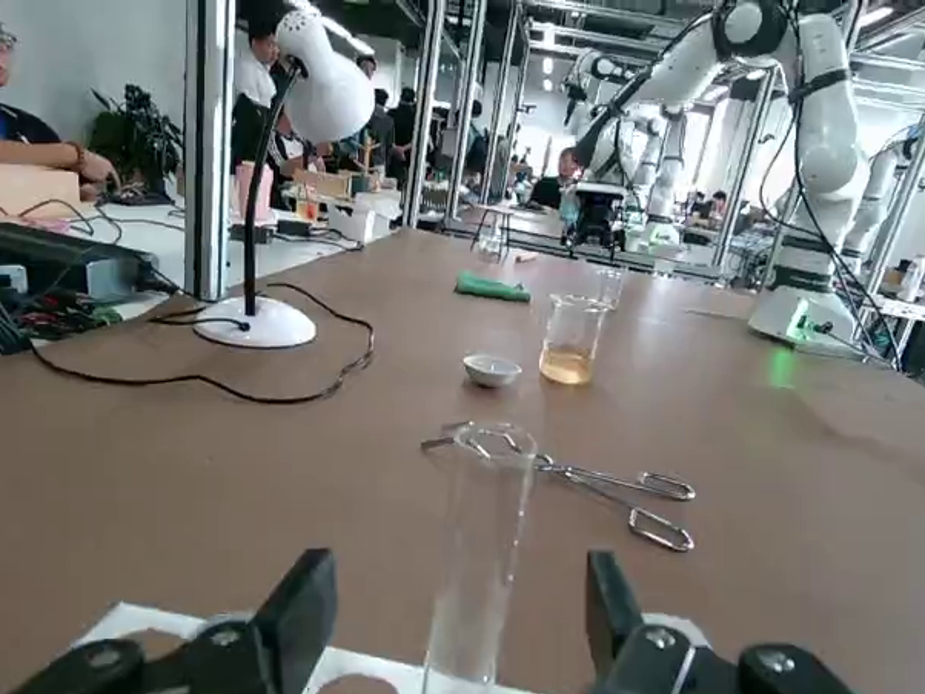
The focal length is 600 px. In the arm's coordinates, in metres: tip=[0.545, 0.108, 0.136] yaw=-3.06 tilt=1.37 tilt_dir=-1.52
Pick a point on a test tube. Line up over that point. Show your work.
Test tube: pixel (475, 601)
Going straight down, the gripper lands at: (462, 570)
Error right in the picture ≈ 0.003 m
Error up in the picture ≈ -0.022 m
Picture right, in the arm's axes = (cos(yaw), sin(yaw)) = (cos(-3.06), sin(-3.06)) = (-0.997, -0.082)
Picture up, in the arm's axes = (-sin(yaw), cos(yaw)) = (0.082, -0.997)
Move = error right × picture right + error up × picture up = 0.003 × (-0.997, -0.082) + (-0.022) × (0.082, -0.997) = (-0.005, 0.022) m
Target = tip + move = (0.545, 0.108) + (-0.005, 0.022) = (0.540, 0.130) m
Distance to move = √((-0.005)² + 0.022²) = 0.023 m
Lined up before moving (within 0.02 m)? 0.023 ≥ 0.02, so no
